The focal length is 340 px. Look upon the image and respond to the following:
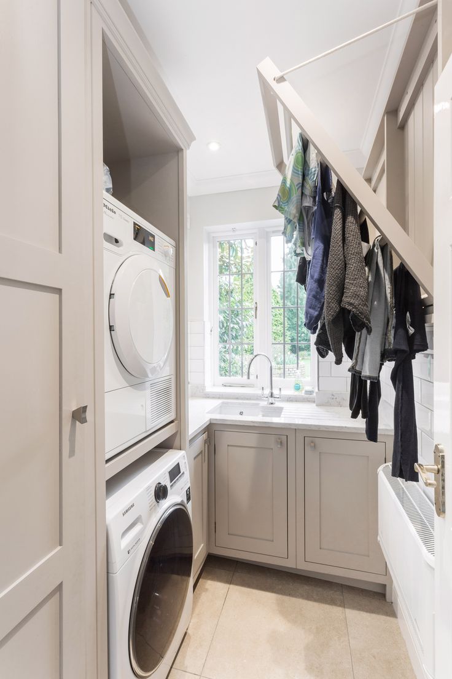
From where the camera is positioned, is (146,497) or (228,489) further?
(228,489)

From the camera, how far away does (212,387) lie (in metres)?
3.01

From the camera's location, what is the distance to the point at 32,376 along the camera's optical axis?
705mm

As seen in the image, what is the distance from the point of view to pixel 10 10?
65cm

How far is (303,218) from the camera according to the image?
126 cm

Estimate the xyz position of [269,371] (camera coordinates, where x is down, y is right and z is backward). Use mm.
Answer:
(268, 365, -2793)

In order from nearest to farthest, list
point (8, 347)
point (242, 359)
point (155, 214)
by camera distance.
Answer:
point (8, 347), point (155, 214), point (242, 359)

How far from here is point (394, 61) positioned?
4.96 feet

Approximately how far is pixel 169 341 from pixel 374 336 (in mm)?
759

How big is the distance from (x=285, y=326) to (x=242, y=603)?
76.2 inches

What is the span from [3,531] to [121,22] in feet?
4.42

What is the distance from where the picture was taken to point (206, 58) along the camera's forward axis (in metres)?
1.53

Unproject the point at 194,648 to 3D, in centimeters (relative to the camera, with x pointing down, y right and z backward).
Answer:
(136, -14, -148)

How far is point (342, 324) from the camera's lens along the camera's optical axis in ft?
3.52

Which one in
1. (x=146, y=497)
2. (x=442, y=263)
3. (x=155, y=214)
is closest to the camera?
(x=442, y=263)

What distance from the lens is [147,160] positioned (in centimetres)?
157

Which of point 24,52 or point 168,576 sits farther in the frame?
point 168,576

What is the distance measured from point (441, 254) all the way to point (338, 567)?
5.80 ft

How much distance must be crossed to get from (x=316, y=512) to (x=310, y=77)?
2261 millimetres

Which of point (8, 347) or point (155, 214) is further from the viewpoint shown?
point (155, 214)

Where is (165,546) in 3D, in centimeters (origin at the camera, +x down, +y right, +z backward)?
(74, -22, -120)

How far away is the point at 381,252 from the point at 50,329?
3.40 ft

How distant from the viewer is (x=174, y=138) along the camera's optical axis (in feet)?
4.67
